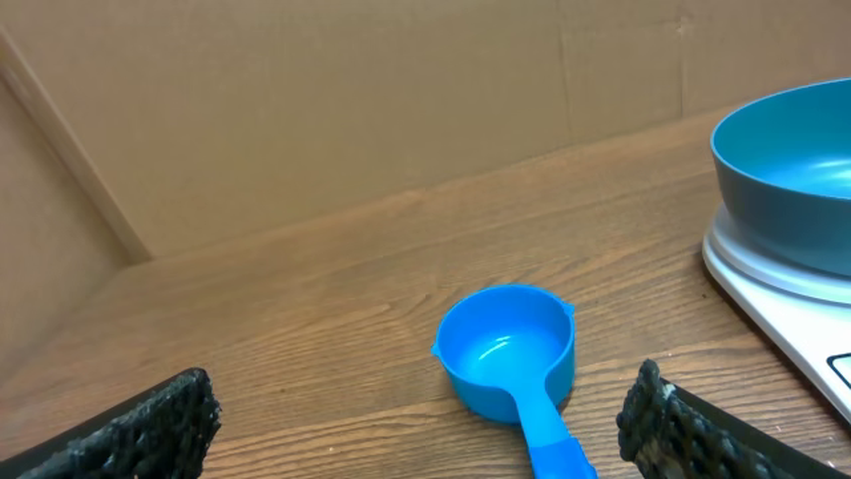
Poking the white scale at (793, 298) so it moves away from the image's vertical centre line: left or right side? left
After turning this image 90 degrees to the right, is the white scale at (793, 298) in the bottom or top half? bottom
